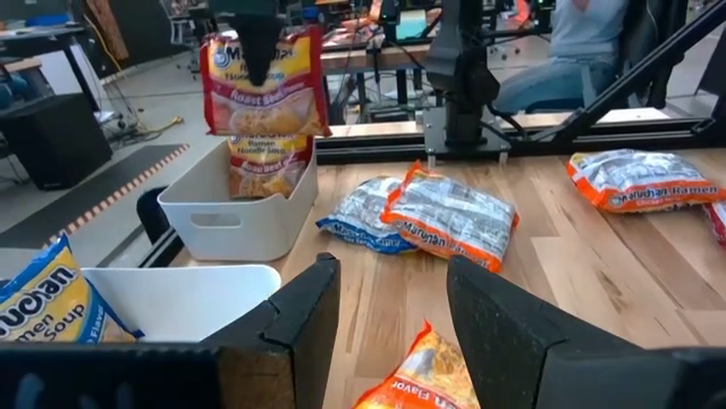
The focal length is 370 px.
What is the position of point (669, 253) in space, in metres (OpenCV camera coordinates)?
(0.296, 0.045, 0.354)

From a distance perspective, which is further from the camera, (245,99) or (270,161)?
(270,161)

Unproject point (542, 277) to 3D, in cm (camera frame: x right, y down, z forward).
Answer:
(16.8, 6.6, 34.7)

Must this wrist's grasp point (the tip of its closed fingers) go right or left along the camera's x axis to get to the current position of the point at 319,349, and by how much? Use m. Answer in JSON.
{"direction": "left", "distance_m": 0.020}

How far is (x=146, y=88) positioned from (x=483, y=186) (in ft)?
18.70

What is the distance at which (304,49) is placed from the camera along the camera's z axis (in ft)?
1.28

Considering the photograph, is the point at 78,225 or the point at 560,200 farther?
the point at 78,225

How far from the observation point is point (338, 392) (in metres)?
0.27

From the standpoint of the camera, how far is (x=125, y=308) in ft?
1.02

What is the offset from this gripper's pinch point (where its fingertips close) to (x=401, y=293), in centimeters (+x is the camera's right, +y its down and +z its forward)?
(2.4, 6.3, 24.2)

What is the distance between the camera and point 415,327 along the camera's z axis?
316 mm

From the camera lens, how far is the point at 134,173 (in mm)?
2859

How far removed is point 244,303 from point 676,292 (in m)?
0.37

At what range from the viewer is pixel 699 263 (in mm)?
340

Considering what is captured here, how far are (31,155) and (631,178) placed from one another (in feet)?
11.42

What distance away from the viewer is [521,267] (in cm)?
36.2

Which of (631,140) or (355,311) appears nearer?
(355,311)

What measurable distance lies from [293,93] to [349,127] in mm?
337

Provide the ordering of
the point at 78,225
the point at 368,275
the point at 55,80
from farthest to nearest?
the point at 55,80
the point at 78,225
the point at 368,275

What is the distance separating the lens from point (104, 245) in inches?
80.16

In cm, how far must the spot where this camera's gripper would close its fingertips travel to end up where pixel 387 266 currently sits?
27.9

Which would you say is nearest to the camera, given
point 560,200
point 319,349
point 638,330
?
point 319,349

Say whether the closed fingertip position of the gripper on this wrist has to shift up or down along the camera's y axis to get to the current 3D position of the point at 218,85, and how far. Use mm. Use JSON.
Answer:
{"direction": "up", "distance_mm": 151}

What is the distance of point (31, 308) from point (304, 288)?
264 millimetres

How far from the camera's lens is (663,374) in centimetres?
4.0

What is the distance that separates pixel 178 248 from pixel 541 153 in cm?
52.4

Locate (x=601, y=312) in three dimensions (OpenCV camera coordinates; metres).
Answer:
(0.199, 0.088, 0.306)
